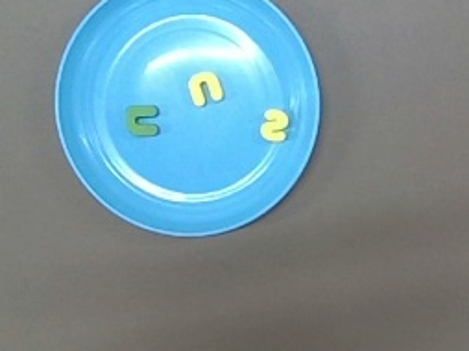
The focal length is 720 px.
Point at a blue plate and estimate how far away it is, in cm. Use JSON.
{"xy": [187, 78], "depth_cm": 54.8}
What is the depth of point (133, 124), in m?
0.55
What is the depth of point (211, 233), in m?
0.55
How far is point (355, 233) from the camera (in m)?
0.57
